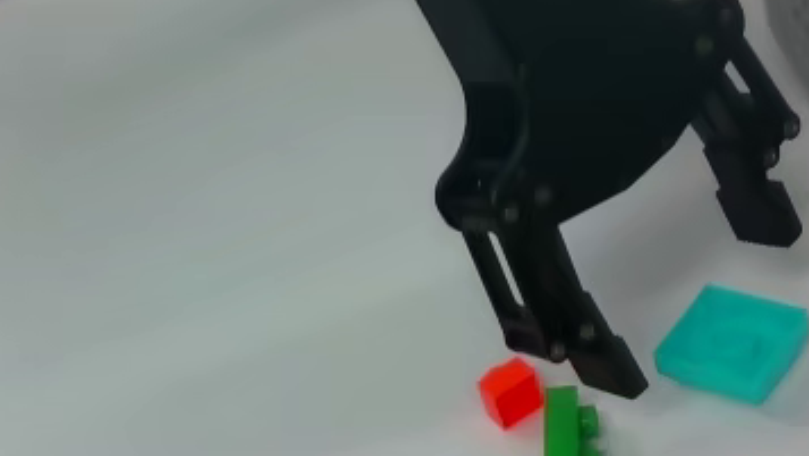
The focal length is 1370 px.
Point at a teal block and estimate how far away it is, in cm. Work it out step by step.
Location: (730, 343)
Opposite edges: (674, 327), (794, 361)
Size in pixels = √((794 − 674)² + (361 − 327)²) = 125 px
True size ≈ 3.5 cm
Depth = focal length × true size ÷ size in pixels = 1370 × 3.5 ÷ 125 = 38.4 cm
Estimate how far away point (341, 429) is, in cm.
44.6
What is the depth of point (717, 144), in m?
0.41
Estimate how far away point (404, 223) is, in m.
0.51
